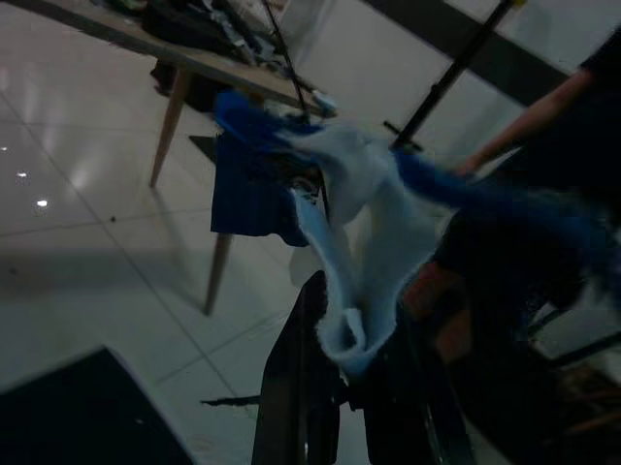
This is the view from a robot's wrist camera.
[request] I want to know how far the point at (375, 293) is from the camera. Report lengths in m. Number only.
[reply] 0.072
[request] Give me the depth of the point at (541, 113). Report lengths in m. Number only.
[reply] 1.055
[request] dist the point at (415, 351) to the point at (553, 104) (m)? Number only.
[reply] 1.197
[request] Which is closest to the camera between the point at (553, 104) and the point at (352, 340)?
[reply] point at (352, 340)
[request] If I'm looking through this camera, how far away is the point at (415, 351) (m)? Number only.
[reply] 0.072
[request] For the point at (212, 43) and the point at (342, 367), which is farther from the camera?
[reply] point at (212, 43)
